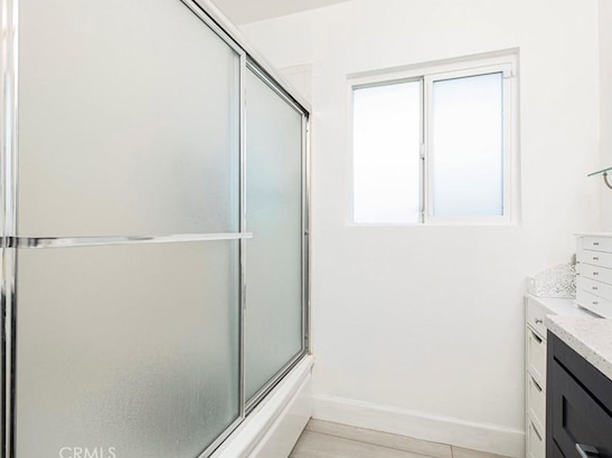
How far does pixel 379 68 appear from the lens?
201 cm

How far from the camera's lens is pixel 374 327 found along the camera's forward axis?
2.03m

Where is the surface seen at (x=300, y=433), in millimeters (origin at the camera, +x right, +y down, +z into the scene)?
(-32, 1160, 1924)

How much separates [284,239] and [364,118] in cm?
96

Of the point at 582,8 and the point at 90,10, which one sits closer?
the point at 90,10

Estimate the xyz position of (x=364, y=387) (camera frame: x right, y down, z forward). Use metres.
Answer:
(0.35, 0.96, 2.05)

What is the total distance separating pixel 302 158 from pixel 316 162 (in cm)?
9

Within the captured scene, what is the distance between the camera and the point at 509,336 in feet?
5.88

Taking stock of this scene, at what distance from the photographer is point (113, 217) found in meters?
0.83

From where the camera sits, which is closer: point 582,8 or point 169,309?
point 169,309

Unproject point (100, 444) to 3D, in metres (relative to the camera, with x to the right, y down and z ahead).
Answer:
(-0.48, 0.50, 0.79)

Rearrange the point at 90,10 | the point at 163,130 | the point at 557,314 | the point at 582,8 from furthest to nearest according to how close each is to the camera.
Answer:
the point at 582,8
the point at 557,314
the point at 163,130
the point at 90,10

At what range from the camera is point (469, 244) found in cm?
186

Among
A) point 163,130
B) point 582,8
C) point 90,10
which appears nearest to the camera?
point 90,10

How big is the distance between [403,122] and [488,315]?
4.02 feet

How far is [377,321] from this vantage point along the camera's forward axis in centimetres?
203

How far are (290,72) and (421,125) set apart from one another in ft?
3.00

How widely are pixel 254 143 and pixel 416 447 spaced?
1813mm

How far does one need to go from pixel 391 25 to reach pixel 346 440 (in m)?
2.42

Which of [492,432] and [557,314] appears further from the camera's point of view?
[492,432]

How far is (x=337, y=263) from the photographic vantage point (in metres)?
2.11

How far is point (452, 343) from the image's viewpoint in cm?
188

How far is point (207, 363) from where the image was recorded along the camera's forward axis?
120 cm
